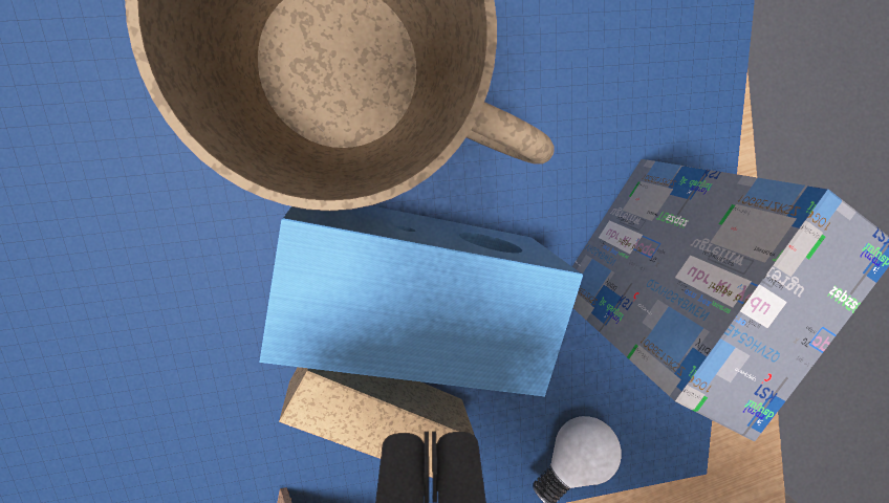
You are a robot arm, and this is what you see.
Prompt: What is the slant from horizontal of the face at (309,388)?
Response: About 0 degrees.

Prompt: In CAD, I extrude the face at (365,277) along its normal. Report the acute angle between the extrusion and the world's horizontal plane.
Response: About 90 degrees.

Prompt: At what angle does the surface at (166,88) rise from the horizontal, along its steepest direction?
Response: About 90 degrees.

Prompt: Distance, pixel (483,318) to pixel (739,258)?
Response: About 10 cm.

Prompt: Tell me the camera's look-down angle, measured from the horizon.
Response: About 71 degrees.

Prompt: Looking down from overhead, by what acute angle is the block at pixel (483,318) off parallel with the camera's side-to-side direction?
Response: About 13 degrees.

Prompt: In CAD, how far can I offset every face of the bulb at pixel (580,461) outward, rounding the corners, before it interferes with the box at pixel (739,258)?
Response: About 6 cm.

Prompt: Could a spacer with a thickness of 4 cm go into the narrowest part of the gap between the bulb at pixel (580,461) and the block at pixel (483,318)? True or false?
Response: True.

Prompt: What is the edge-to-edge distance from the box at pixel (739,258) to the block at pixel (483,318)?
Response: About 2 cm.

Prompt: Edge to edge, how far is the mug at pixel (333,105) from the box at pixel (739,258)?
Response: About 7 cm.

